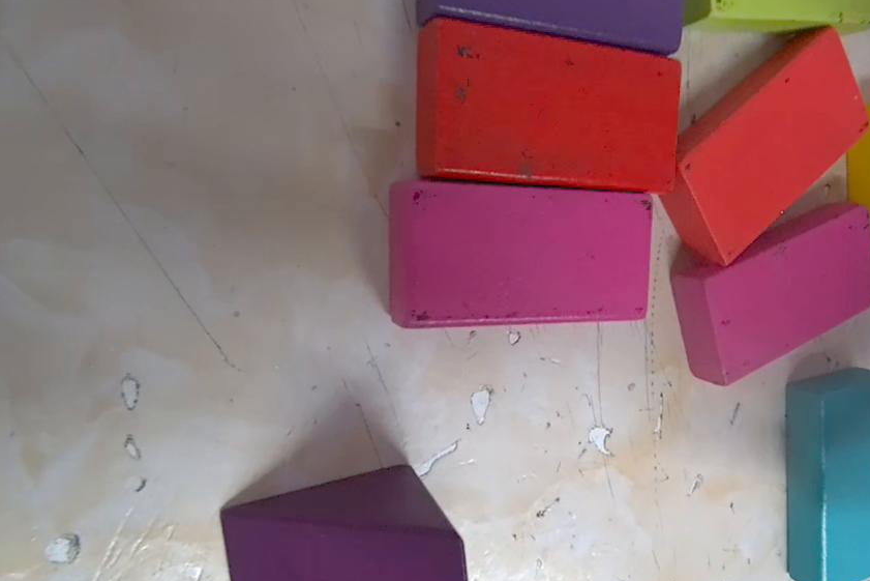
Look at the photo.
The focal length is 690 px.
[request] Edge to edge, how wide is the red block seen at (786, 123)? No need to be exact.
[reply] 3 centimetres
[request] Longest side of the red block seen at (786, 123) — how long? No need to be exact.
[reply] 6 centimetres
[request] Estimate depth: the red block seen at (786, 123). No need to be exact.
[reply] 18 centimetres
